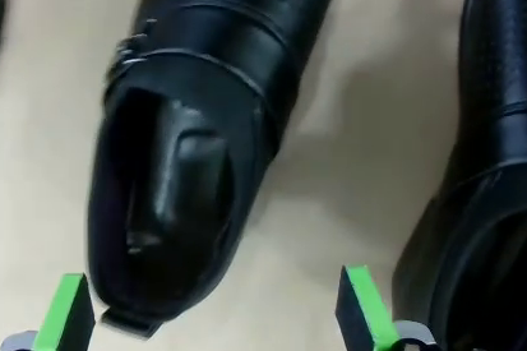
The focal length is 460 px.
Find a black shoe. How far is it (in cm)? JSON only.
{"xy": [203, 81], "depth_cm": 15.6}
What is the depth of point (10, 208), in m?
0.305
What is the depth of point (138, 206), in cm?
19.7
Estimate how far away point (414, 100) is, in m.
0.226
